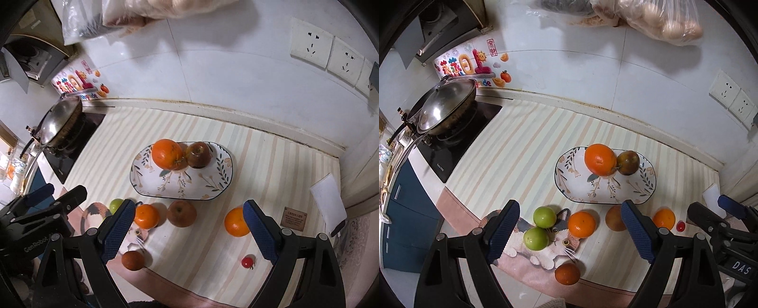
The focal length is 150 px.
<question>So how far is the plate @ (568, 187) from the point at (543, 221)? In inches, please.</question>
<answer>About 4.5 inches</answer>
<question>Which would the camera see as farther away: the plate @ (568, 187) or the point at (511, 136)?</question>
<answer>The point at (511, 136)</answer>
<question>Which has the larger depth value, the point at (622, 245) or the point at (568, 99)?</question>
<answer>The point at (568, 99)</answer>
